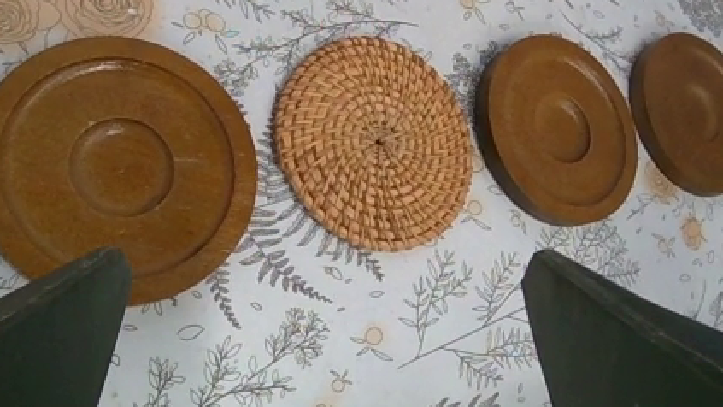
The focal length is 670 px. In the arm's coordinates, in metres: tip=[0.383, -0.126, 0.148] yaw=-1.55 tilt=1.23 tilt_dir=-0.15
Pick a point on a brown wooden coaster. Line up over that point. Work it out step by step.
Brown wooden coaster: at (110, 144)
Going straight down, the gripper lands at: (180, 320)
Error right in the image ≈ -0.035 m
Error up in the image ≈ 0.067 m
Image right, in the arm's axes = (cos(yaw), sin(yaw)) = (cos(-1.55), sin(-1.55)) = (0.021, -1.000)
Image up, in the arm's axes = (-sin(yaw), cos(yaw)) = (1.000, 0.021)
Move = error right × image right + error up × image up = -0.035 × (0.021, -1.000) + 0.067 × (1.000, 0.021) = (0.066, 0.036) m
New position = tip + move = (0.383, -0.126) + (0.066, 0.036) = (0.449, -0.090) m
Length of the move = √(0.066² + 0.036²) = 0.075 m
Already lined up (within 0.02 m)? 0.075 ≥ 0.02, so no
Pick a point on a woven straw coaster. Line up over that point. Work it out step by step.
Woven straw coaster: at (373, 135)
Going straight down, the gripper lands at: (180, 320)
Error right in the image ≈ 0.084 m
Error up in the image ≈ 0.090 m
Image right, in the arm's axes = (cos(yaw), sin(yaw)) = (cos(-1.55), sin(-1.55)) = (0.021, -1.000)
Image up, in the arm's axes = (-sin(yaw), cos(yaw)) = (1.000, 0.021)
Move = error right × image right + error up × image up = 0.084 × (0.021, -1.000) + 0.090 × (1.000, 0.021) = (0.092, -0.082) m
New position = tip + move = (0.383, -0.126) + (0.092, -0.082) = (0.475, -0.208) m
Length of the move = √(0.092² + (-0.082)²) = 0.123 m
Already lined up (within 0.02 m)? 0.123 ≥ 0.02, so no
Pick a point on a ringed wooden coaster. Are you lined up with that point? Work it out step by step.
Ringed wooden coaster: at (691, 103)
Going straight down, the gripper lands at: (180, 320)
Error right in the image ≈ 0.317 m
Error up in the image ≈ 0.150 m
Image right, in the arm's axes = (cos(yaw), sin(yaw)) = (cos(-1.55), sin(-1.55)) = (0.021, -1.000)
Image up, in the arm's axes = (-sin(yaw), cos(yaw)) = (1.000, 0.021)
Move = error right × image right + error up × image up = 0.317 × (0.021, -1.000) + 0.150 × (1.000, 0.021) = (0.157, -0.314) m
New position = tip + move = (0.383, -0.126) + (0.157, -0.314) = (0.540, -0.440) m
Length of the move = √(0.157² + (-0.314)²) = 0.351 m
Lined up (within 0.02 m)? 0.351 ≥ 0.02, so no
